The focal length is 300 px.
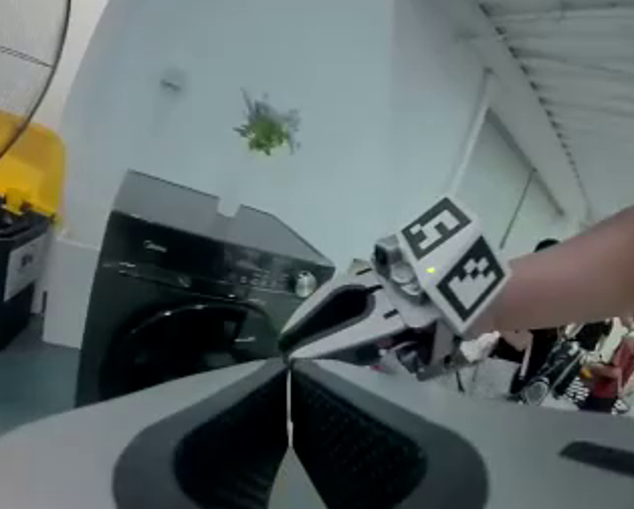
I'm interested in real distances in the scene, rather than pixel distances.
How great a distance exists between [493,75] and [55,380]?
3325 mm

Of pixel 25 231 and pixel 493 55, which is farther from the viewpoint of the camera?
pixel 493 55

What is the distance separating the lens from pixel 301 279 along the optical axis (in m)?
0.79

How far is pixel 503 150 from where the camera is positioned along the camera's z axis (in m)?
2.76

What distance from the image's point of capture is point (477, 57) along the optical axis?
1.96m

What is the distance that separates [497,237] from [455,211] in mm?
3602

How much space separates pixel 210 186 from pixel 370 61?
3.616 feet

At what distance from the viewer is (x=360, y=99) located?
60.34 inches

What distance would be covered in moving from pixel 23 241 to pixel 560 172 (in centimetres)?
504.1

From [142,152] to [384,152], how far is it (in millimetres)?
1324

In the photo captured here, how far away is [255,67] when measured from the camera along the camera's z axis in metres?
1.20

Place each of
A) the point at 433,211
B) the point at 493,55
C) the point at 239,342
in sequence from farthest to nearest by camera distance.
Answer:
1. the point at 493,55
2. the point at 239,342
3. the point at 433,211

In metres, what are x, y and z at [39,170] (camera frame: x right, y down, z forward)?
(-1.070, -0.299, 0.880)

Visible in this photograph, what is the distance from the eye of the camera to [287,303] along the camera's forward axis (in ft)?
2.63

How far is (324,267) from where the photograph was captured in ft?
2.72

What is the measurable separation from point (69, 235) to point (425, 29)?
225.5 cm

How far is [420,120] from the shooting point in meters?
1.82

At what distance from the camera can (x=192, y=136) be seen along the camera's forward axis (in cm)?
118.8

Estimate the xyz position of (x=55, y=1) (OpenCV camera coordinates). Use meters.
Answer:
(-1.214, -1.162, 0.832)

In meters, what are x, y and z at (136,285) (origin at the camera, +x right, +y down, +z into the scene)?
(-0.385, 0.075, 0.593)

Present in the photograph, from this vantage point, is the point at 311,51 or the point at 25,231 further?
the point at 311,51

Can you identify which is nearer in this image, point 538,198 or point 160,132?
point 160,132

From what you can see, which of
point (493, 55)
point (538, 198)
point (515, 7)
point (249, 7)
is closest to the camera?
point (249, 7)
